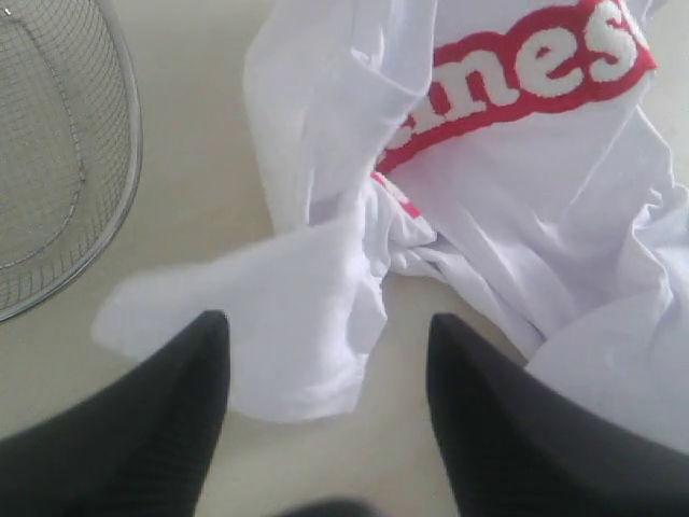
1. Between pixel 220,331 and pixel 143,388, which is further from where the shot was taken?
Probably pixel 220,331.
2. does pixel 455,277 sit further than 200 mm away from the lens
Yes.
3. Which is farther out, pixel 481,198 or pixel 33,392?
Pixel 481,198 sits farther back.
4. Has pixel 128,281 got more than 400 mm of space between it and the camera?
No.
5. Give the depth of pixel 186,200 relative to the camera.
Around 354 mm.
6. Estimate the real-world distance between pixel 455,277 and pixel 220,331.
About 274 mm.
